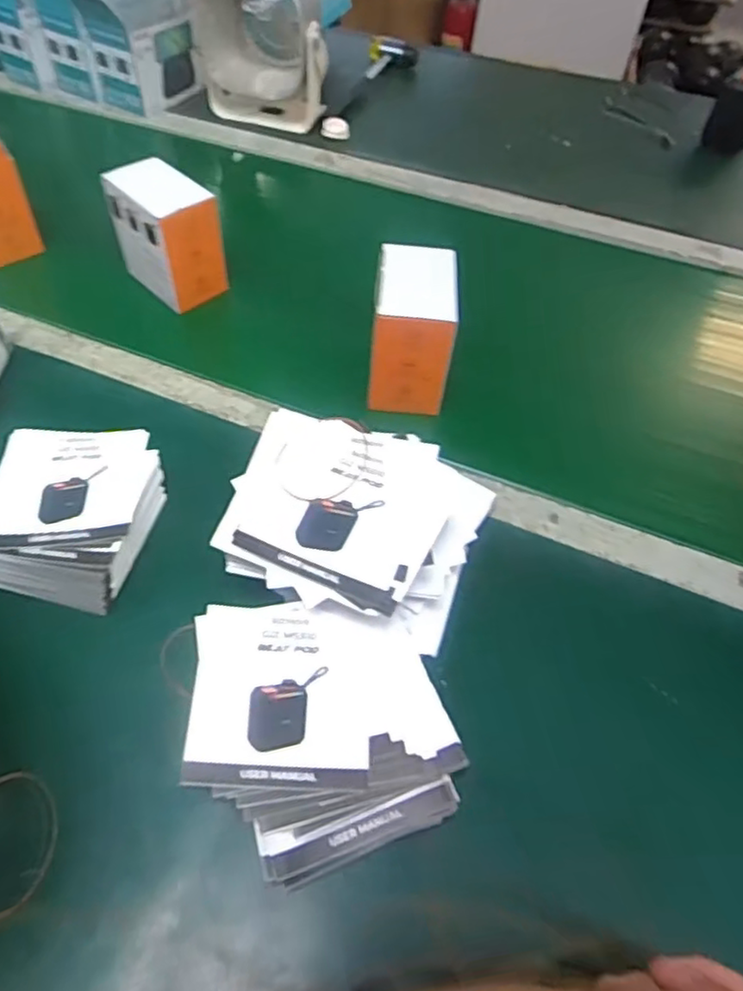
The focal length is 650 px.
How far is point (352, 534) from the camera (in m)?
0.411
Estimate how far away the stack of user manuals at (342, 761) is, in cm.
39.2
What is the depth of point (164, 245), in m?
0.627
